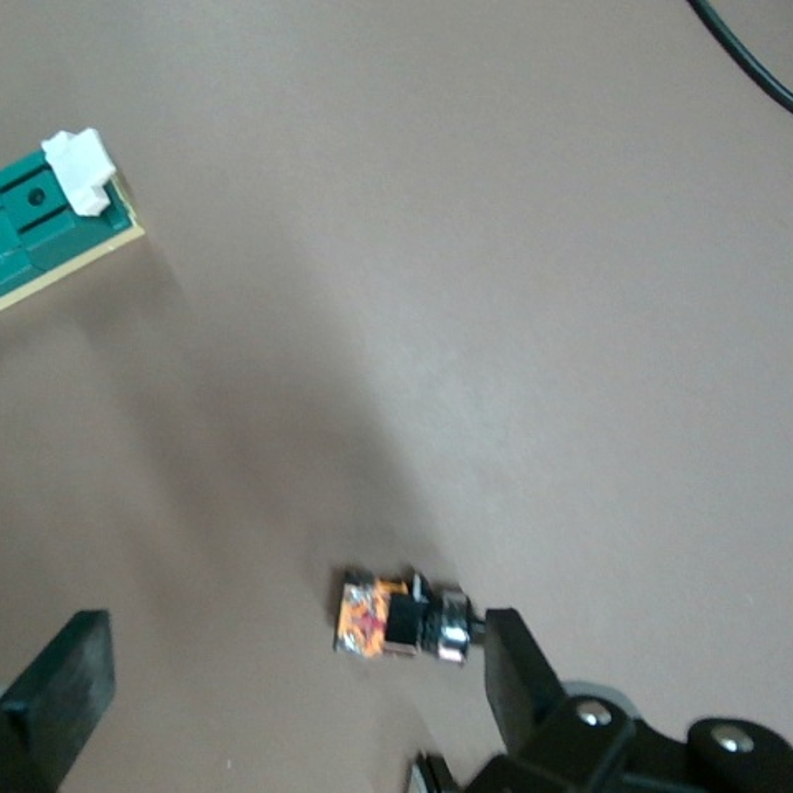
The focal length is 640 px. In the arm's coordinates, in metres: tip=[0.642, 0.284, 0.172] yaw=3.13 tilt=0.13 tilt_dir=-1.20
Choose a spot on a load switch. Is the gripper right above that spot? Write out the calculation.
Load switch: pixel (4, 240)
Where the gripper would land: (331, 512)
Error right in the picture: about -0.160 m
Error up in the picture: about 0.142 m
Picture right, in the arm's axes = (cos(yaw), sin(yaw)) = (cos(3.13), sin(3.13)) = (-1.000, 0.012)
Picture up, in the arm's axes = (-sin(yaw), cos(yaw)) = (-0.012, -1.000)
Move = error right * picture right + error up * picture up = -0.160 * (-1.000, 0.012) + 0.142 * (-0.012, -1.000) = (0.158, -0.144) m
New position = tip + move = (0.642, 0.284) + (0.158, -0.144) = (0.800, 0.140) m
Length of the move = sqrt(0.158^2 + (-0.144)^2) = 0.214 m
Lined up (within 0.02 m)? 0.214 >= 0.02, so no
